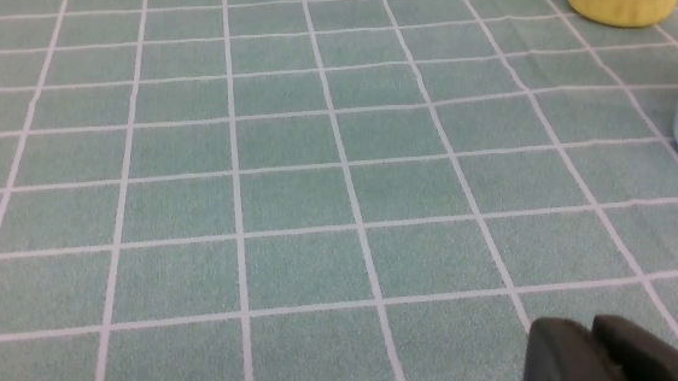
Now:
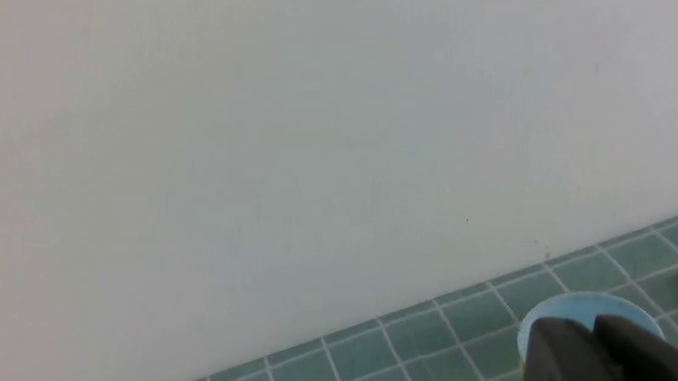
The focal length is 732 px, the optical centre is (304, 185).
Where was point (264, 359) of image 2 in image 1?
out of view
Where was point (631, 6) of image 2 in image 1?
out of view
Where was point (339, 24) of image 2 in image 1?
out of view
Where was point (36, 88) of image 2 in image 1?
out of view
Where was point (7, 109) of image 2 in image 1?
out of view
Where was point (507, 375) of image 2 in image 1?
out of view
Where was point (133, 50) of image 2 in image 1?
out of view
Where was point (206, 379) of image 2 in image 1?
out of view
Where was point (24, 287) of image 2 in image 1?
out of view
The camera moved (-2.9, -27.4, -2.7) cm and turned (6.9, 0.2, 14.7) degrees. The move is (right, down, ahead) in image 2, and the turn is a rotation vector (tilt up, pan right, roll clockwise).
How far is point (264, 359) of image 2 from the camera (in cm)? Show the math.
Same point in image 1: out of view, so can't triangulate
Depth by eye ≈ 61.9 cm
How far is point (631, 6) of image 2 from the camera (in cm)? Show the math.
Same point in image 1: out of view, so can't triangulate
Depth by eye ≈ 51.9 cm
